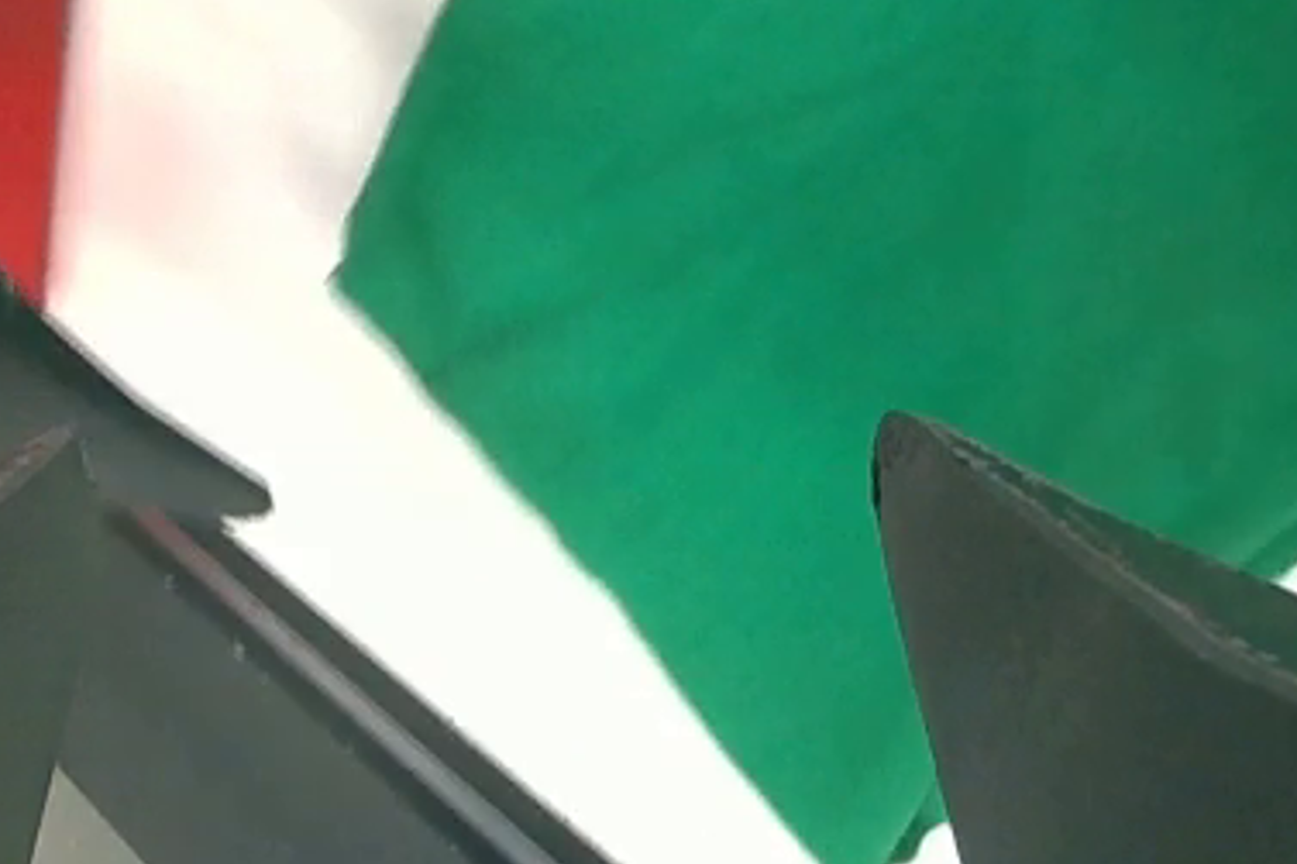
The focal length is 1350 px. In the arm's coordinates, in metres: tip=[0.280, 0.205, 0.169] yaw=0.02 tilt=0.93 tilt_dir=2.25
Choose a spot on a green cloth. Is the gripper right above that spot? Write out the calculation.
Green cloth: at (920, 46)
Spot straight below the gripper: (964, 255)
Offset right in the image ≈ -0.011 m
Offset up in the image ≈ 0.040 m
Image right, in the arm's axes = (cos(yaw), sin(yaw)) = (cos(0.02), sin(0.02)) = (1.000, 0.020)
Image up, in the arm's axes = (-sin(yaw), cos(yaw)) = (-0.020, 1.000)
Move = offset right × image right + offset up × image up = -0.011 × (1.000, 0.020) + 0.040 × (-0.020, 1.000) = (-0.012, 0.040) m
Goal = tip + move = (0.280, 0.205) + (-0.012, 0.040) = (0.268, 0.245) m
Length of the move = √((-0.012)² + 0.040²) = 0.042 m
Lined up (within 0.02 m)? 0.042 ≥ 0.02, so no
